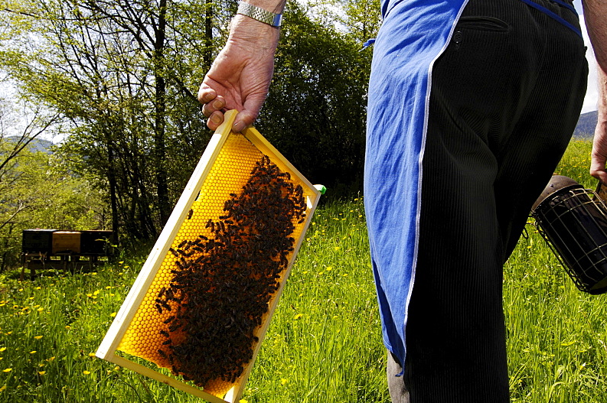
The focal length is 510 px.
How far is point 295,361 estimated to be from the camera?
2.93 metres

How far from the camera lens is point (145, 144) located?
14410 mm

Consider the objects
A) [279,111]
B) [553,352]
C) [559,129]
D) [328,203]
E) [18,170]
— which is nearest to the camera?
[559,129]

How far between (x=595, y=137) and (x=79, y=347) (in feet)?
11.7

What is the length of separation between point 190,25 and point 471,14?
13.7 metres

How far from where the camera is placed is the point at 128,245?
1455 cm

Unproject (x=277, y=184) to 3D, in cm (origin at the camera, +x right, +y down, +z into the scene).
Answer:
(-11, -7, 211)

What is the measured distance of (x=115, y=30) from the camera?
14681 millimetres

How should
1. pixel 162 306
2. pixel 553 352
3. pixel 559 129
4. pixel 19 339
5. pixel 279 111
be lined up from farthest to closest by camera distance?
pixel 279 111 → pixel 19 339 → pixel 553 352 → pixel 162 306 → pixel 559 129

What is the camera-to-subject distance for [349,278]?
15.1ft

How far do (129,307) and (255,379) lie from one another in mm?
1498

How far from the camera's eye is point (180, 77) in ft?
45.4

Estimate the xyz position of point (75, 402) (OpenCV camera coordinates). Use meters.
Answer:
(-1.23, 1.08, 2.73)

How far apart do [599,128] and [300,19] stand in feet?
41.0

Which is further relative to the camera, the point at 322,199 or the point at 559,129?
the point at 322,199

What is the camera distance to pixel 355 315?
3570 mm

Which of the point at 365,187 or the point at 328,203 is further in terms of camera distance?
the point at 328,203

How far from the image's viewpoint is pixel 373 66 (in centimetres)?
149

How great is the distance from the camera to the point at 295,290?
4530 mm

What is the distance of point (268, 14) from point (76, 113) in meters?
13.8

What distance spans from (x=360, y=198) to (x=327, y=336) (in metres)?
7.46

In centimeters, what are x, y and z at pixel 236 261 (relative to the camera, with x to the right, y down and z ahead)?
(-25, 22, 191)

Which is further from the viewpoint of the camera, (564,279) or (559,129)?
(564,279)
